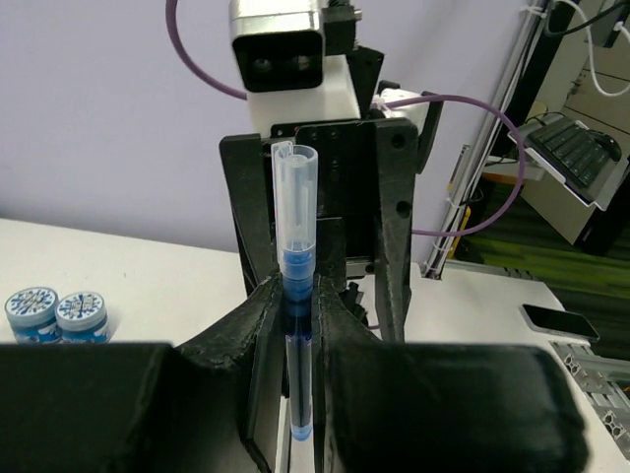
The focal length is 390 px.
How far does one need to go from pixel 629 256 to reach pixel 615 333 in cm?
129.6

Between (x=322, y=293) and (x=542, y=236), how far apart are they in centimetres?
358.7

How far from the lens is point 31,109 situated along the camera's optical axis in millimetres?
734

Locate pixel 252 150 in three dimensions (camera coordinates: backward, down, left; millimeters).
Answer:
(-189, -44, 30)

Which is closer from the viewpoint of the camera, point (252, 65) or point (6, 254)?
point (252, 65)

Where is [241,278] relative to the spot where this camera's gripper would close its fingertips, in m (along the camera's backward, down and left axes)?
(-0.630, 0.060, 0.142)

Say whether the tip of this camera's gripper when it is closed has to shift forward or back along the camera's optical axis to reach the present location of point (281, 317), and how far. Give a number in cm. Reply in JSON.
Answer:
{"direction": "back", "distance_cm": 2.3}

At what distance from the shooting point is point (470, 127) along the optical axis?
73.2 centimetres

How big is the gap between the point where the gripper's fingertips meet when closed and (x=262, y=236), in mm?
47

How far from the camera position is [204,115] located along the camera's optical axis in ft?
2.41

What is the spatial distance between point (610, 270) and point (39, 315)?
138.71 inches

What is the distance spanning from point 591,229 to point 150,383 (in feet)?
12.52

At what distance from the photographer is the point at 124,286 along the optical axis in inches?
27.78

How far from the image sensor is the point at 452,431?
3.0 centimetres

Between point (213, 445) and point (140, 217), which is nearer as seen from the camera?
point (213, 445)

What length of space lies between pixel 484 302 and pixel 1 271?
0.95 m

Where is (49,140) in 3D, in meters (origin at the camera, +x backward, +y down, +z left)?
(-0.766, -0.199, 0.531)

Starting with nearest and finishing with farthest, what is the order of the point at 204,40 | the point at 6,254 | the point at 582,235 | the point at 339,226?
the point at 339,226 → the point at 204,40 → the point at 6,254 → the point at 582,235

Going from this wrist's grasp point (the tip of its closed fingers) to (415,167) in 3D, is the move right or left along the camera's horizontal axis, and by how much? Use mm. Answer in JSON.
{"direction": "right", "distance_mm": 56}

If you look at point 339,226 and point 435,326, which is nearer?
point 339,226

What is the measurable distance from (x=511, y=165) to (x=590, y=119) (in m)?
2.97

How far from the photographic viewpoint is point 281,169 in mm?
102

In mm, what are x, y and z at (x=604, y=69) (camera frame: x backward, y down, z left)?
(-2967, -1322, -2247)

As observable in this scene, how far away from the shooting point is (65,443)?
1.16 inches

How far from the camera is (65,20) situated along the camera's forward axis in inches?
25.66

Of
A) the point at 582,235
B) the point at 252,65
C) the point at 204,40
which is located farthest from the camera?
the point at 582,235

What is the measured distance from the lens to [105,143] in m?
0.77
